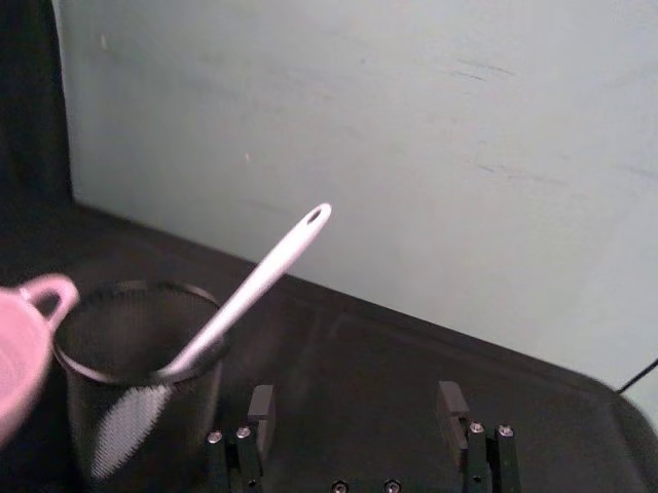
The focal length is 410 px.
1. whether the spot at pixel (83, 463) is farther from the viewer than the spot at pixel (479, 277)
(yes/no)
no
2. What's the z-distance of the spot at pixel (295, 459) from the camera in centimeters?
28.2 cm.
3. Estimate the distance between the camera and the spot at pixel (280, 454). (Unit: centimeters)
28.3 cm or so.
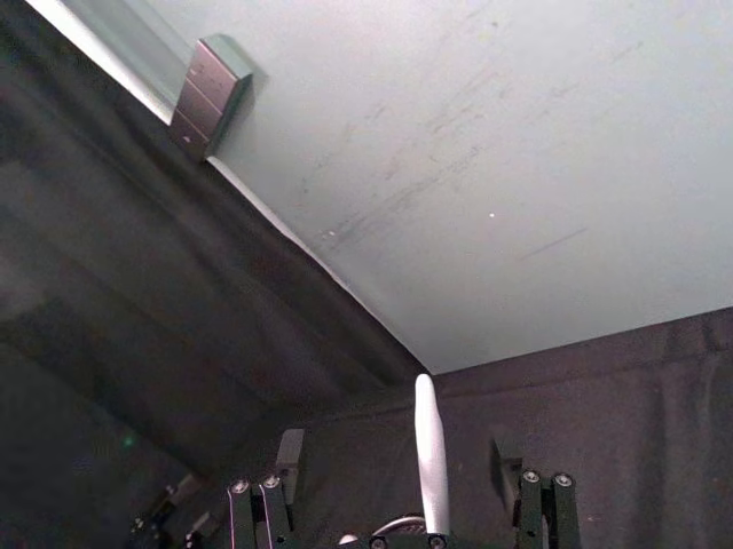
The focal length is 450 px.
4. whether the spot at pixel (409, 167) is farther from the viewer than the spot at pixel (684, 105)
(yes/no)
yes
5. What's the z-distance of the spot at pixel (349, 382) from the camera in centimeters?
103.9 cm.
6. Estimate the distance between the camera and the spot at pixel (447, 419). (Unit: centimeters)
45.1 cm or so.
